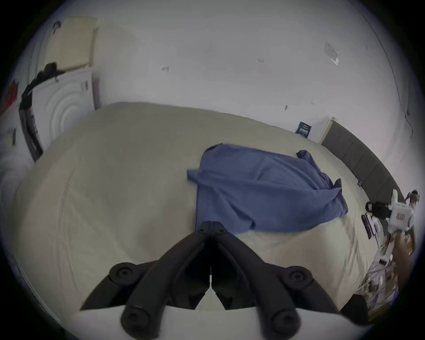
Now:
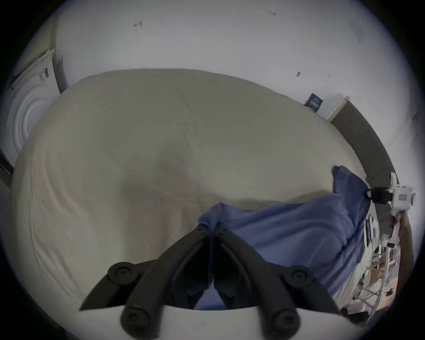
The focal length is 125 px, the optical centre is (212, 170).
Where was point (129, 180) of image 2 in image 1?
[177, 158]
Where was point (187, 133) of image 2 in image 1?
[208, 143]
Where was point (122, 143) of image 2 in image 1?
[171, 143]
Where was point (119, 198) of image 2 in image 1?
[172, 165]
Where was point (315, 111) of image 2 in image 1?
[305, 136]
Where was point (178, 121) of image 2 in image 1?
[203, 138]
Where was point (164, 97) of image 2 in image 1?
[191, 125]
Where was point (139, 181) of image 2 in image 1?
[184, 159]
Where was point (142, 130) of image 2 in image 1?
[182, 139]
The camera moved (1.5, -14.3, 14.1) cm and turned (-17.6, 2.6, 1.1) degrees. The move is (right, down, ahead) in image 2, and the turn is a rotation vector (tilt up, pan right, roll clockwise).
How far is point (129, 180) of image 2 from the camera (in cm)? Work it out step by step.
Match in image 1: (177, 158)
Lens distortion: too large to triangulate
Estimated depth ≈ 16.2 cm
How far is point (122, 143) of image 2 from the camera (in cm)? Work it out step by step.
Match in image 1: (171, 143)
Lens distortion: too large to triangulate
Estimated depth ≈ 18.9 cm
